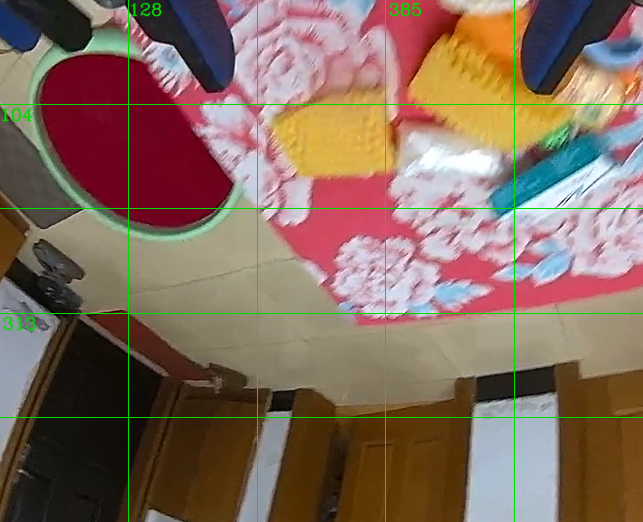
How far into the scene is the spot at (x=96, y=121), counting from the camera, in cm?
approximately 48.9 cm
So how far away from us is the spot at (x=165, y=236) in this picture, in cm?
approximately 48.6 cm
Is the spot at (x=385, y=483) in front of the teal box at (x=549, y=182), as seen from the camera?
no
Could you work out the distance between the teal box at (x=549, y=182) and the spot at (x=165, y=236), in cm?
approximately 38.8 cm
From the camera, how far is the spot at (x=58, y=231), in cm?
approximately 169.5 cm
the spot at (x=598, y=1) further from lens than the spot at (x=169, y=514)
no
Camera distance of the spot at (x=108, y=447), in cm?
approximately 244.9 cm
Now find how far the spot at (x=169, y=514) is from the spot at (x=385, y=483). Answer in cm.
approximately 125.7 cm
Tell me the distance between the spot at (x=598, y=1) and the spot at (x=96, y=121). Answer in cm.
approximately 54.7 cm
